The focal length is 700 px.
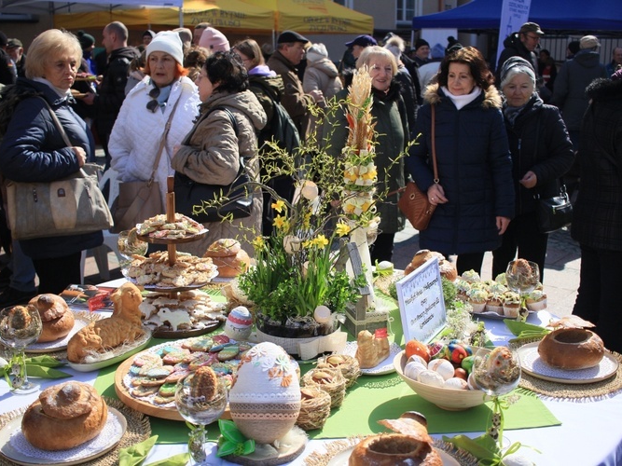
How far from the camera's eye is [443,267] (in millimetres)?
2872

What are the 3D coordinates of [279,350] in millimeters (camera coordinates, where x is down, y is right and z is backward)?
(297, -80, -1756)

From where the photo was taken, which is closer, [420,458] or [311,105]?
[420,458]

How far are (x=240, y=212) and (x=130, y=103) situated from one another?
984 millimetres

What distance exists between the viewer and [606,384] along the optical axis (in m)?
2.09

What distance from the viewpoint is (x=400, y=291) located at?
86.9 inches

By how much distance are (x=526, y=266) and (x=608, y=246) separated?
3.56ft

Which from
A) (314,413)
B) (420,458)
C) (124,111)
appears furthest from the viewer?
(124,111)

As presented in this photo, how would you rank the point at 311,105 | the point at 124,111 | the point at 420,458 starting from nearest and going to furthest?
the point at 420,458
the point at 311,105
the point at 124,111

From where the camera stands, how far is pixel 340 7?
14.0 meters

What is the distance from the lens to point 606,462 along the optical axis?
1.72 meters

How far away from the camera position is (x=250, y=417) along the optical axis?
1.67 m

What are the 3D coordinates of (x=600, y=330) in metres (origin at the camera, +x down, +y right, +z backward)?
(0.50, 1.49, -3.57)

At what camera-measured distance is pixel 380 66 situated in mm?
4567

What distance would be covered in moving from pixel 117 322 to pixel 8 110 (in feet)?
5.35

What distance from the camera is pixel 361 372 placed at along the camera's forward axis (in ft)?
7.08

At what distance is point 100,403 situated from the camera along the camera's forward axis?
1789mm

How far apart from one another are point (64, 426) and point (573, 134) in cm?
775

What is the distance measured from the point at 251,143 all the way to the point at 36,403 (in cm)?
240

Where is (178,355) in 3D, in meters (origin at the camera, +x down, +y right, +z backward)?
(0.38, -0.41, -2.16)

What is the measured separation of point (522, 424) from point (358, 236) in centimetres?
92

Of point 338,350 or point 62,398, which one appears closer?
point 62,398

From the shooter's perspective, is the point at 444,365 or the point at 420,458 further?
the point at 444,365
